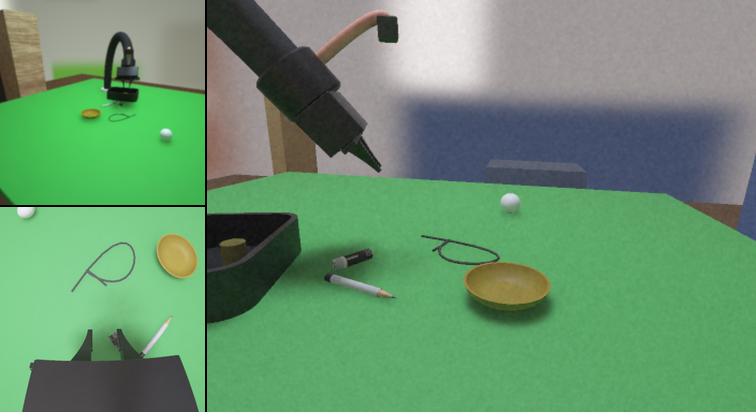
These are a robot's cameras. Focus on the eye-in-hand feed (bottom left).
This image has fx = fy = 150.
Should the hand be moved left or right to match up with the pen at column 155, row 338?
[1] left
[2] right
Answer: [2] right
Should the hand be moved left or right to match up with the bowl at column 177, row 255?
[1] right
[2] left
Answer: [1] right
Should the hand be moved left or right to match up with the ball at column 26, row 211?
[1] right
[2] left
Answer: [2] left
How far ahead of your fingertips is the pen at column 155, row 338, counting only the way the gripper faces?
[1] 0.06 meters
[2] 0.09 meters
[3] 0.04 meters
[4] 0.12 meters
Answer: [1] 0.06 meters
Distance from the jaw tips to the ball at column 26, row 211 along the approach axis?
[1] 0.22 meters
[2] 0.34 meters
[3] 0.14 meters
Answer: [1] 0.22 meters
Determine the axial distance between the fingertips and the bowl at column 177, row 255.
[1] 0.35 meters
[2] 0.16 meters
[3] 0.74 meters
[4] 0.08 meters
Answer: [2] 0.16 meters
